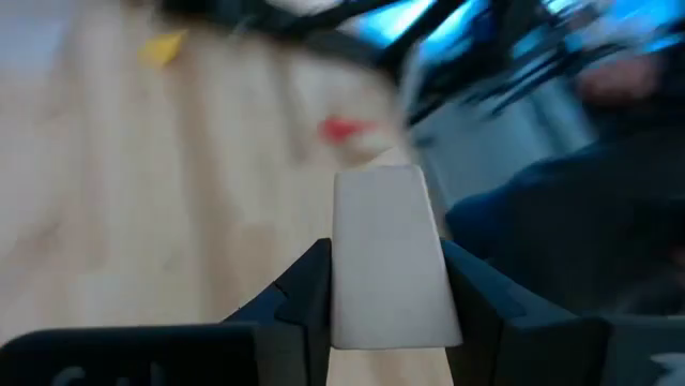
Q: How far back from the lens is the surface at [100, 309]?
(a) 0.270 m (b) 0.139 m
A: a
Q: Let me know the depth of the pale wooden block @ [387, 257].
(a) 0.218 m (b) 0.057 m (c) 0.140 m (d) 0.089 m
A: d
Q: Is the surface at [228, 79] in excess of 0.9 m from the lens?
(a) No (b) Yes
A: a
Q: From where this photo was taken, how far away is the surface at [69, 78]?
(a) 0.331 m (b) 0.702 m (c) 0.074 m (d) 0.156 m
A: a
Q: Verify: the surface at [322, 106] has smaller depth from the camera than the surface at [169, 184].
(a) Yes (b) No
A: b
Q: Please verify whether the lens is less than 0.17 m from the surface at [166, 47].
(a) Yes (b) No
A: b
Q: 0.2 m — is the surface at [362, 362] closer than that to the camera?
(a) Yes (b) No
A: b
